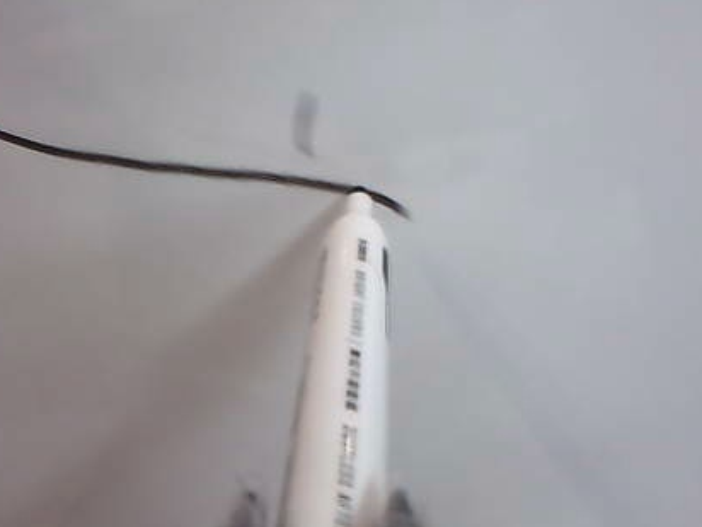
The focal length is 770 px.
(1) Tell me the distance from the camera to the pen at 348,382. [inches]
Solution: 4.7 inches from the camera.
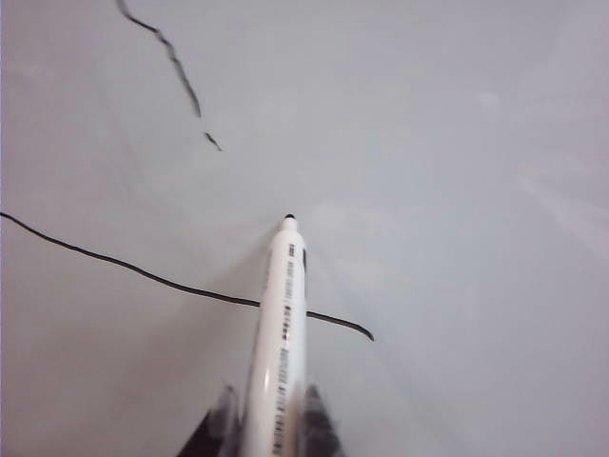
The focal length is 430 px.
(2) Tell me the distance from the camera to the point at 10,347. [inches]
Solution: 10.6 inches from the camera.
